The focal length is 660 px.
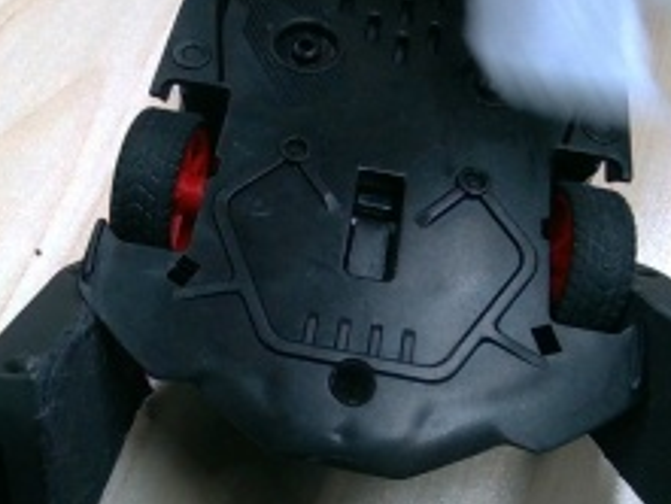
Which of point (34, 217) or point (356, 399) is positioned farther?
point (34, 217)

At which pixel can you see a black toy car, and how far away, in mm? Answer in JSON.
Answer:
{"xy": [362, 189], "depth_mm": 80}

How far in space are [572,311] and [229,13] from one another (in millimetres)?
56

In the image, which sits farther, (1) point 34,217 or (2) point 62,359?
(1) point 34,217

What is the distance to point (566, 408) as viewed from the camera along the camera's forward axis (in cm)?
7.4

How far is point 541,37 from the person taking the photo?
2.99 inches

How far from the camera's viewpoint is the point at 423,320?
7.4 centimetres

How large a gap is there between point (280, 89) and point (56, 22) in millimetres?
92

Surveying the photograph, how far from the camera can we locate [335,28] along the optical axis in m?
0.085

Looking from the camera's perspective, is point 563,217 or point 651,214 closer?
point 563,217

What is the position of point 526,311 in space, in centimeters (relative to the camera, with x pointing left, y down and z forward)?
(-2.1, 0.7, 7.5)

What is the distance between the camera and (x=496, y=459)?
0.102 m

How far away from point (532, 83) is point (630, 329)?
0.101 feet

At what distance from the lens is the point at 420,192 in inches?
3.10

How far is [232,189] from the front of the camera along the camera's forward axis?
3.05 inches

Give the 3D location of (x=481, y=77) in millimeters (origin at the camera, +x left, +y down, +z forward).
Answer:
(-18, -22, 84)

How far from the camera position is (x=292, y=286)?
7.4cm

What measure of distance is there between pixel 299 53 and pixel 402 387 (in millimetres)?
43
